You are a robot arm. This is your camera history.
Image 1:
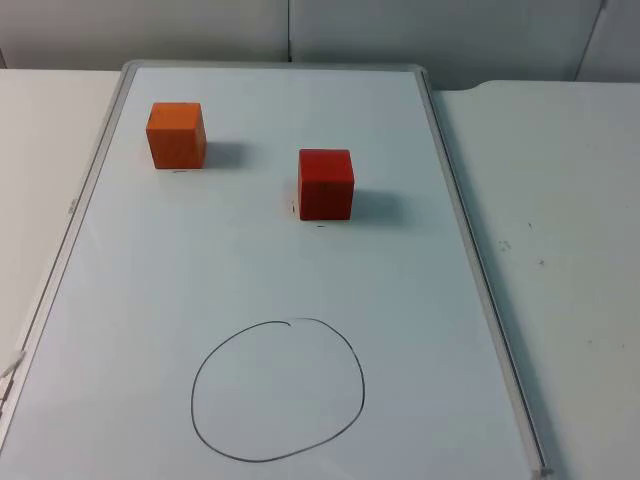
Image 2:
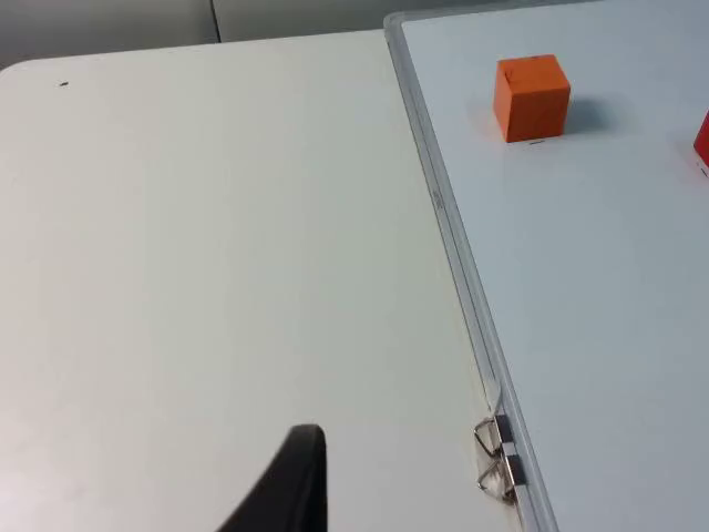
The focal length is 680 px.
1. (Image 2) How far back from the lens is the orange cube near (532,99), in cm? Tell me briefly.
It's about 57.0 centimeters away.
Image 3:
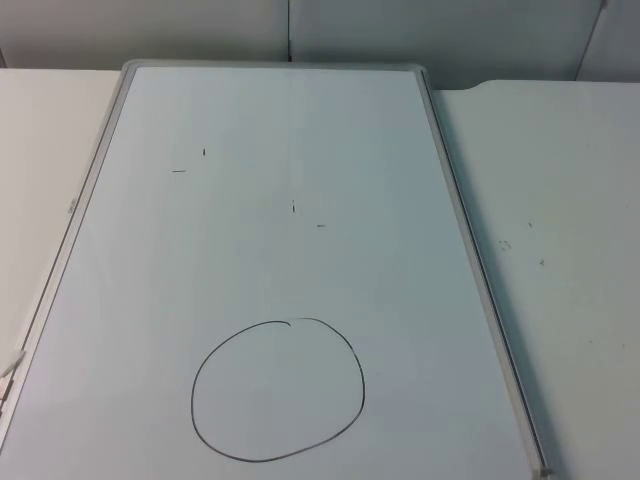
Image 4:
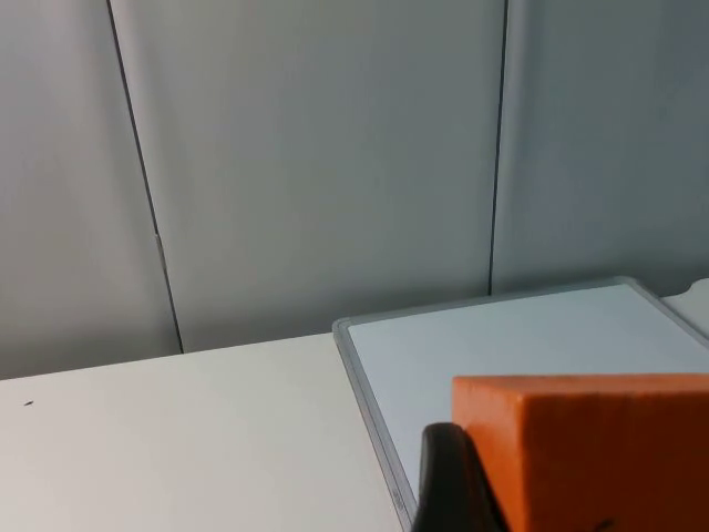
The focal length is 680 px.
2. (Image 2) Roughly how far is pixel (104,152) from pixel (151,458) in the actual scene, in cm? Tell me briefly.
I'd say 32.3 centimeters.
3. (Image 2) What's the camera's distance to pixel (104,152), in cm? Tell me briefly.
Somewhere near 63.0 centimeters.
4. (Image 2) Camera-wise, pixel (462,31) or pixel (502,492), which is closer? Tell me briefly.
Pixel (502,492), by the look of it.
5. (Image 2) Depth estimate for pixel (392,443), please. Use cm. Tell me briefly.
It's 42.6 centimeters away.
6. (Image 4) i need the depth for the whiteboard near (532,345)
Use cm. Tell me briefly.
Around 76.6 centimeters.
